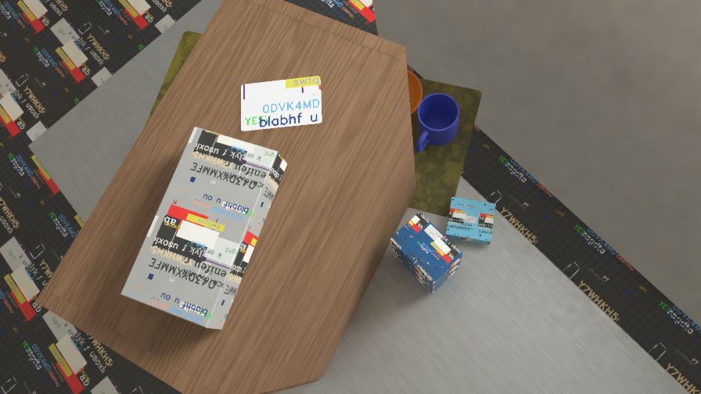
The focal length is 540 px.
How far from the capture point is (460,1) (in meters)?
1.305

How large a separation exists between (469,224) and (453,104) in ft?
0.741

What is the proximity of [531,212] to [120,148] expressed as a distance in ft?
3.954

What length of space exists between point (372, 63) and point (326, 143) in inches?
3.88

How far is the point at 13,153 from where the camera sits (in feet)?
6.682

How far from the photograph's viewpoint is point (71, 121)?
1192 millimetres

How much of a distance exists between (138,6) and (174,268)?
6.433ft

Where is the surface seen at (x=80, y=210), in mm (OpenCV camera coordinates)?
(-564, 29, 1130)

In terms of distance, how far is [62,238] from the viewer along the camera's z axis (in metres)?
1.912

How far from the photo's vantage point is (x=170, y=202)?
1.676 feet

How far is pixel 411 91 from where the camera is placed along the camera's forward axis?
1085 millimetres

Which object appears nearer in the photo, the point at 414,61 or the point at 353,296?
the point at 353,296

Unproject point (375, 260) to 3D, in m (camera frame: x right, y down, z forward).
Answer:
(0.045, 0.113, 0.958)

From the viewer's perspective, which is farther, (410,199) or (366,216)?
(410,199)

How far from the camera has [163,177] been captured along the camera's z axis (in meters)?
0.562

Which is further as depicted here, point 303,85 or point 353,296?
point 353,296

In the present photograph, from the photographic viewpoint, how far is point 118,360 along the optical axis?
1.764 m
